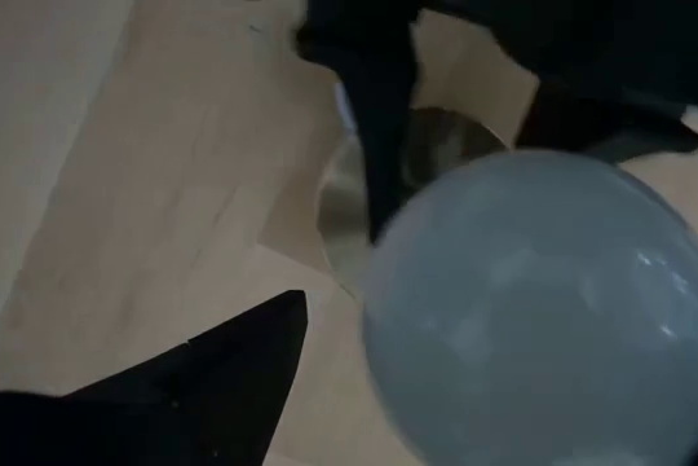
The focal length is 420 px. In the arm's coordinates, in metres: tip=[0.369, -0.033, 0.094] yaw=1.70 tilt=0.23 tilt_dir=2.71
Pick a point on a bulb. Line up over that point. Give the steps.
Bulb: at (549, 311)
Spot straight below the gripper: (450, 305)
Offset right in the image ≈ 0.004 m
Offset up in the image ≈ 0.016 m
Image right, in the arm's axes = (cos(yaw), sin(yaw)) = (cos(1.70), sin(1.70)) = (-0.129, 0.992)
Image up, in the arm's axes = (-sin(yaw), cos(yaw)) = (-0.992, -0.129)
Move = offset right × image right + offset up × image up = 0.004 × (-0.129, 0.992) + 0.016 × (-0.992, -0.129) = (-0.016, 0.002) m
Goal = tip + move = (0.369, -0.033) + (-0.016, 0.002) = (0.353, -0.031) m
Distance to move = √((-0.016)² + 0.002²) = 0.016 m
Already lined up (within 0.02 m)? 0.016 < 0.02, so yes
